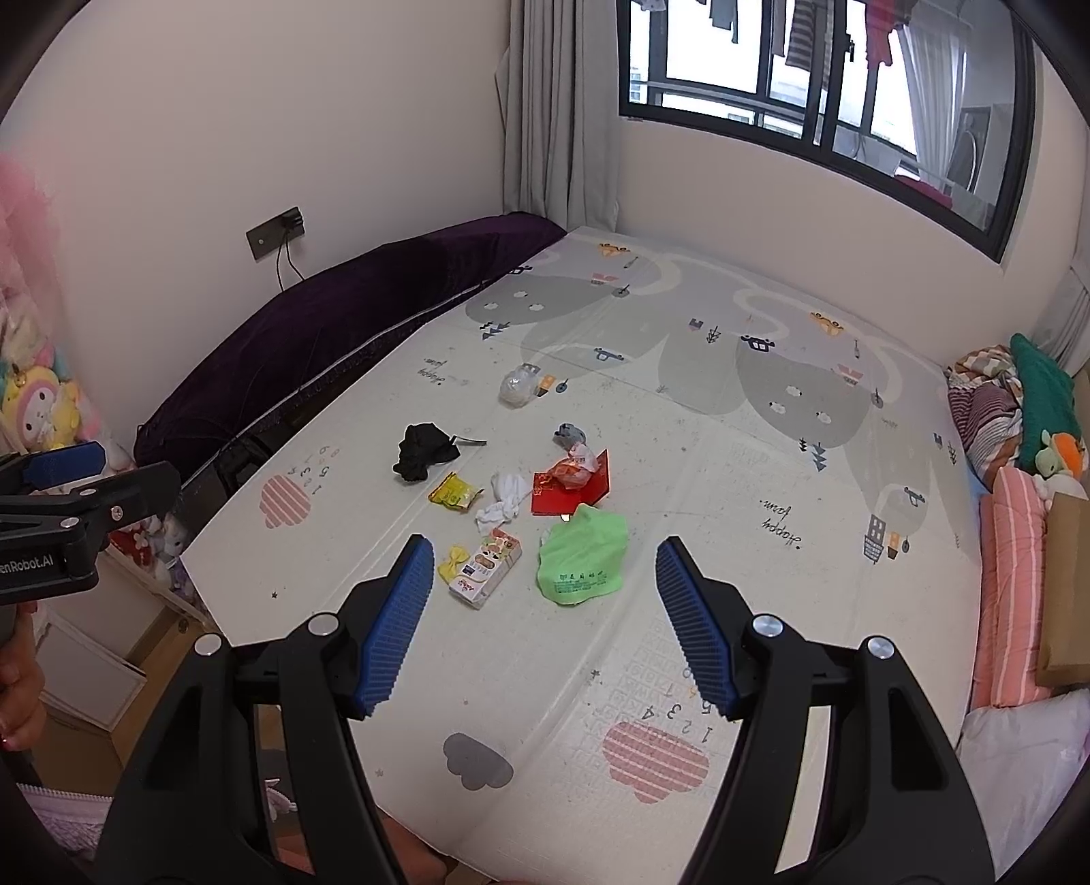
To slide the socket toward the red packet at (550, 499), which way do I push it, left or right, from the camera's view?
right

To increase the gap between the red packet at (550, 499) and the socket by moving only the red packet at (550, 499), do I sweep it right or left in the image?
right

